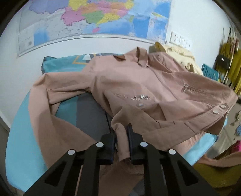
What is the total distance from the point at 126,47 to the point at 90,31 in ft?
0.707

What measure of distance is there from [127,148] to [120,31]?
0.492m

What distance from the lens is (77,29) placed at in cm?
30.6

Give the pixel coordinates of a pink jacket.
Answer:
[135, 84]

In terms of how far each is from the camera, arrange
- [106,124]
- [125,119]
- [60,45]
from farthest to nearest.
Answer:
[60,45] > [106,124] > [125,119]

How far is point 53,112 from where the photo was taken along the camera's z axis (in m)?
0.183

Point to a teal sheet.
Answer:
(19, 136)

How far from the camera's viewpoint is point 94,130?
180 millimetres

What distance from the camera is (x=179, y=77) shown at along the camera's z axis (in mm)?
308

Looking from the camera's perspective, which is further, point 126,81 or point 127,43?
point 127,43

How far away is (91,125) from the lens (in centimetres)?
18.7

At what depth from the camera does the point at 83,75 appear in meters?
0.216

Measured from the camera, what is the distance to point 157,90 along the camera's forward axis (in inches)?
10.81

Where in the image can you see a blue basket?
(209, 72)

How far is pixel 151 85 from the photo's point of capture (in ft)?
0.956

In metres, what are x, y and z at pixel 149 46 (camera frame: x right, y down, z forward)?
(0.178, -0.345, 0.458)

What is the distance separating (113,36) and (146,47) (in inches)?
8.24

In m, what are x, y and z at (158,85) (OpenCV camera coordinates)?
(0.137, -0.065, 0.299)

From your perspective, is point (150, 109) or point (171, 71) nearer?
point (150, 109)

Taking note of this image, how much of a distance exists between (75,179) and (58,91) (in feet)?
0.685
